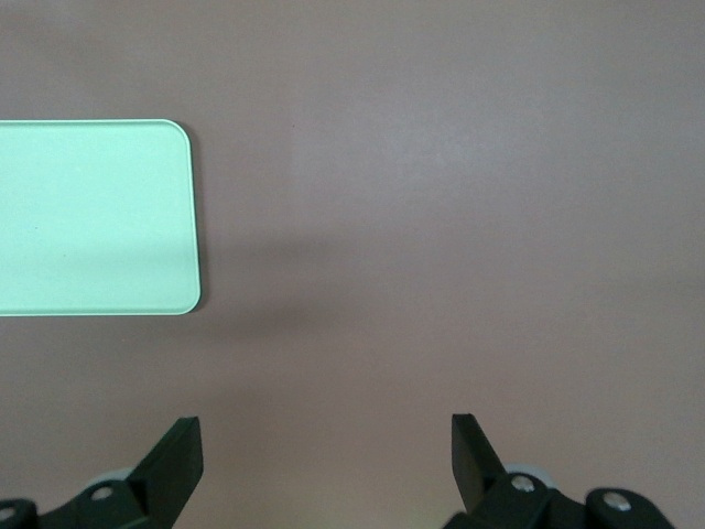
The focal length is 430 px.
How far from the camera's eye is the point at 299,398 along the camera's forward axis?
63.5cm

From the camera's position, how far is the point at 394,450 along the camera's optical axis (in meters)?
0.65

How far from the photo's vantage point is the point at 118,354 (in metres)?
0.62

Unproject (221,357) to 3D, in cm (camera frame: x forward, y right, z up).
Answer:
(62.4, -19.5, -13.4)

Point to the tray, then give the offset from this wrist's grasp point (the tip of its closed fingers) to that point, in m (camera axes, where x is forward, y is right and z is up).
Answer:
[94, 215], offset (0.418, -0.349, 0.130)

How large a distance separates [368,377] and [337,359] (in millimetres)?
53

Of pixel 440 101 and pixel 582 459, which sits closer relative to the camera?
pixel 440 101

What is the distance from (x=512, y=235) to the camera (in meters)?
0.59

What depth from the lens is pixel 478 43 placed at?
1.796ft

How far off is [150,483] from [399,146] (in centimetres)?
52.0

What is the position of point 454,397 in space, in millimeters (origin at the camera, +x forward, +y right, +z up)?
(634, 148, -195)

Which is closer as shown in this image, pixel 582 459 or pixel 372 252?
pixel 372 252

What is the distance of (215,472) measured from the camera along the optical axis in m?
0.66

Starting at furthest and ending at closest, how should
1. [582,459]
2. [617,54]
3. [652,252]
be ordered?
[582,459]
[652,252]
[617,54]

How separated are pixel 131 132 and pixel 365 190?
1.051ft

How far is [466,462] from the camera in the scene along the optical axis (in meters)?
0.13

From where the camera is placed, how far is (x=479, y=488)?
115 millimetres

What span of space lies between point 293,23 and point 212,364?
18.95 inches
